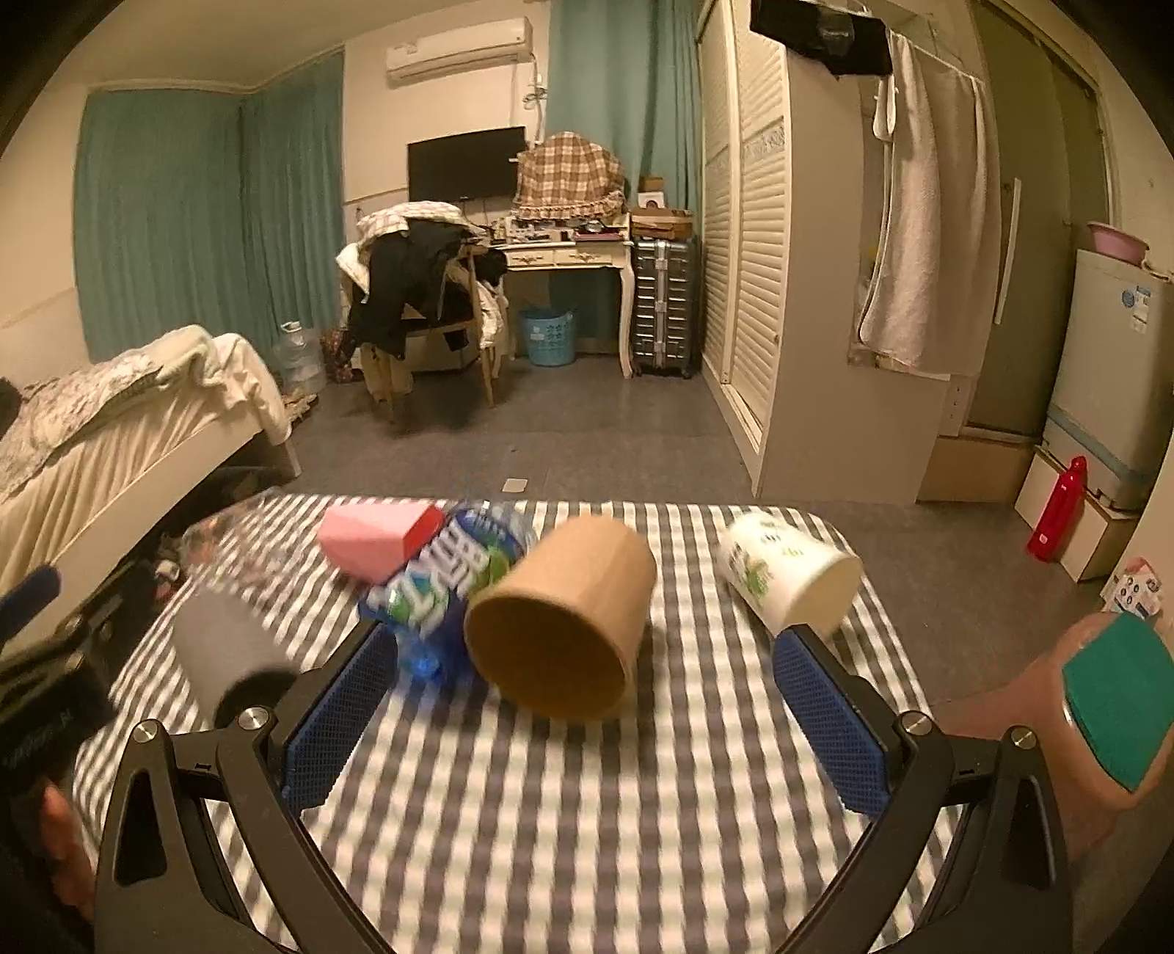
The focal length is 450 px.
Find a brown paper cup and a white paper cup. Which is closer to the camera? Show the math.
Brown paper cup: at (556, 634), depth: about 25.8 cm
White paper cup: at (792, 577), depth: about 22.7 cm
Compare the depths: 22.7 < 25.8
Answer: white paper cup
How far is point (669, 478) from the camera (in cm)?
143.1
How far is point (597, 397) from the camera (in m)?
2.032
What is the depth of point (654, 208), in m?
1.969
